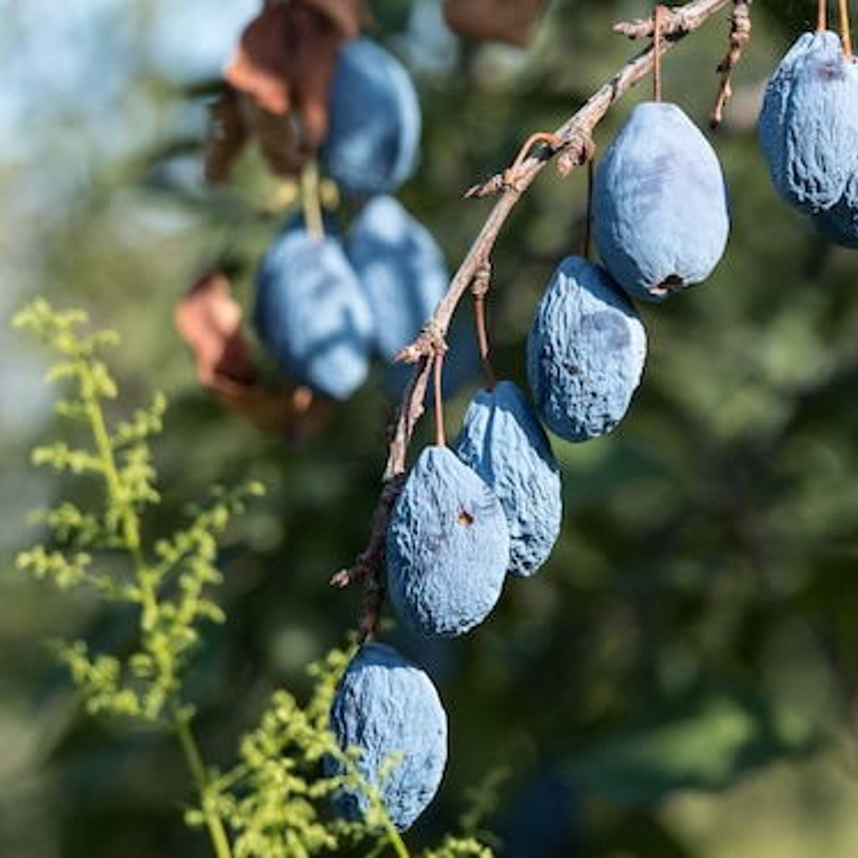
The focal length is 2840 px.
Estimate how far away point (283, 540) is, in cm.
68.4
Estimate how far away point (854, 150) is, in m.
0.42
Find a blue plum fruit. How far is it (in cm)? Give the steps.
Location: (402, 290)
Edge pixels: (372, 196), (446, 395)
Size in pixels = √((446 − 372)² + (395 − 196)²) = 212 px
Physical size ≈ 4.2 cm
Depth = focal length × physical size / size in pixels = 2840 × 4.2 / 212 = 56.3 cm
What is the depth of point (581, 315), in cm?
41.8
